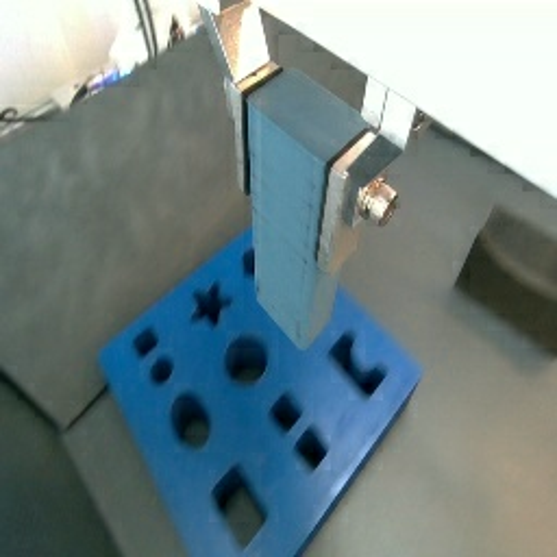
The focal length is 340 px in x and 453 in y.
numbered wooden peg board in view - no
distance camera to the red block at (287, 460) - not found
distance from the surface at (364, 188) to the surface at (203, 505) - 23.9cm
distance camera to the flat deep-blue board at (360, 414) - 30.2cm
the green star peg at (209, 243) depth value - can't see any green star peg
the surface at (377, 44) camera range - 7.8cm
